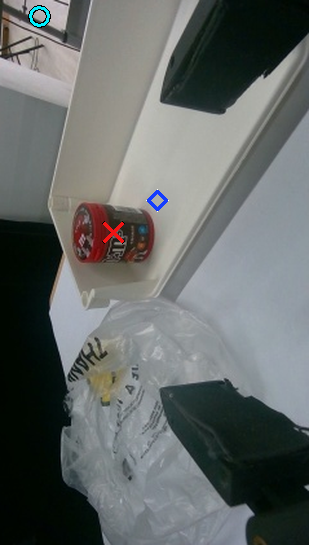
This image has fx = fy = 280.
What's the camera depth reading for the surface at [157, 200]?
317 millimetres
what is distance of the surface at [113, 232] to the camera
288 millimetres
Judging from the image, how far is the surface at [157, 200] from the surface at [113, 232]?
67 millimetres
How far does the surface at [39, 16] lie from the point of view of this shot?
2849 millimetres
